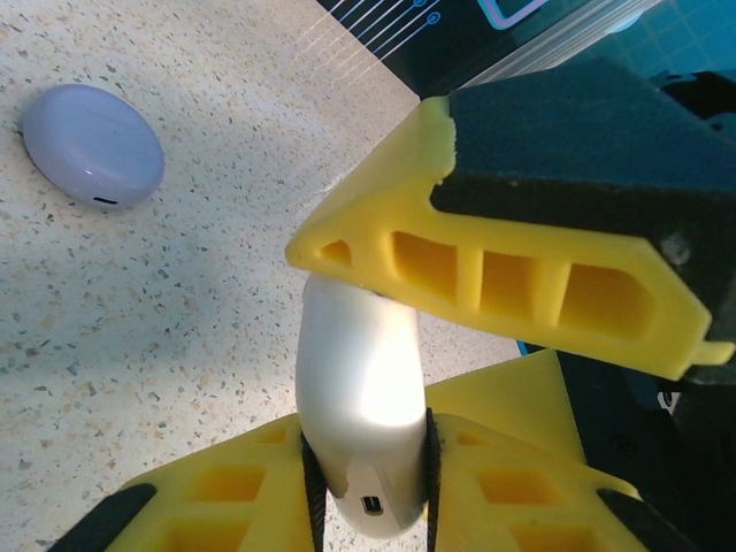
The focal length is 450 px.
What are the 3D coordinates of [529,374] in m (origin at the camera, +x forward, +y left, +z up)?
(0.128, -0.046, -0.028)

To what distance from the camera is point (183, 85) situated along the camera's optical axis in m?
0.248

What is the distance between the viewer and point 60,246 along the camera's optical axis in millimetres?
157

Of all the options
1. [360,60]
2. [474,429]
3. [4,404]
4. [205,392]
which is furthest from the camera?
[360,60]

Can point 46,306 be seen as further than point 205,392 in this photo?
No

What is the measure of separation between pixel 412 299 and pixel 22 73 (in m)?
0.193

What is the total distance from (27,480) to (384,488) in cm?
11.2

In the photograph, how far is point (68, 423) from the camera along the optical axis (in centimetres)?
13.7

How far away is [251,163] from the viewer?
27.1 centimetres

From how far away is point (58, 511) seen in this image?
12.7 centimetres

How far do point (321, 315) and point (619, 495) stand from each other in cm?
5.0

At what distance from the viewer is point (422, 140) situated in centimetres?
6.7

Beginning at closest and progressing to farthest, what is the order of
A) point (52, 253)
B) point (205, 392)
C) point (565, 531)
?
1. point (565, 531)
2. point (52, 253)
3. point (205, 392)

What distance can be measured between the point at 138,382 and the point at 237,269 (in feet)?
0.256

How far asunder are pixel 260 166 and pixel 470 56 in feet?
1.638

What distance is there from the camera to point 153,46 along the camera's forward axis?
0.241m

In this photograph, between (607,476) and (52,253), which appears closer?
(607,476)

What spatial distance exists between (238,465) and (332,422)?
0.054 ft

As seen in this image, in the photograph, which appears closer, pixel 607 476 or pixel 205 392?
pixel 607 476

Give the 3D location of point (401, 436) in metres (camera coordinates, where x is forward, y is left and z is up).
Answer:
(0.071, -0.005, -0.026)

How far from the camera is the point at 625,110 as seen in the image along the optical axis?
0.061 m

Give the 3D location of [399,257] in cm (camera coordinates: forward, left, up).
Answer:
(7.0, -0.5, 0.3)

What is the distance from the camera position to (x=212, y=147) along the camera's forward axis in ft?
0.811
